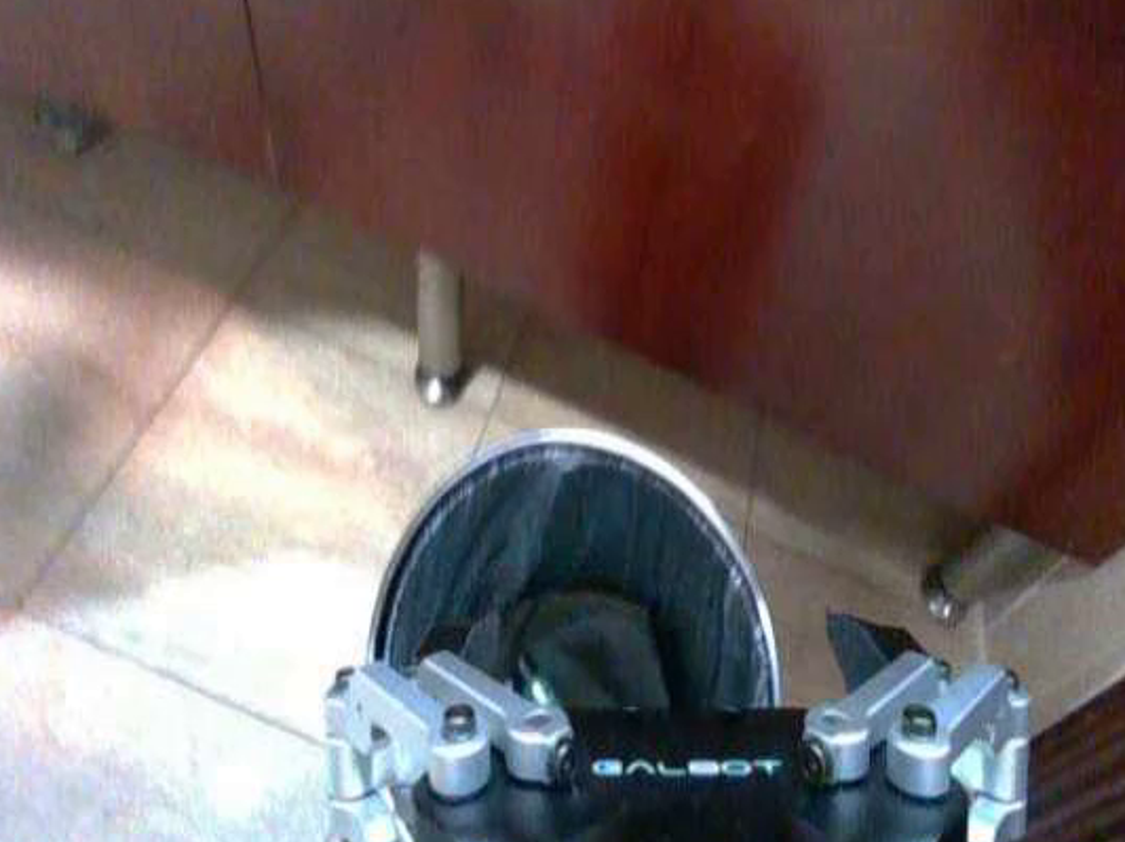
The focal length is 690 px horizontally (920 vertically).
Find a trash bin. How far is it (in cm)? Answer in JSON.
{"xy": [568, 562], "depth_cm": 49.5}
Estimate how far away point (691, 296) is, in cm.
52.6
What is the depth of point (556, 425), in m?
0.750
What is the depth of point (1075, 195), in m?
0.405
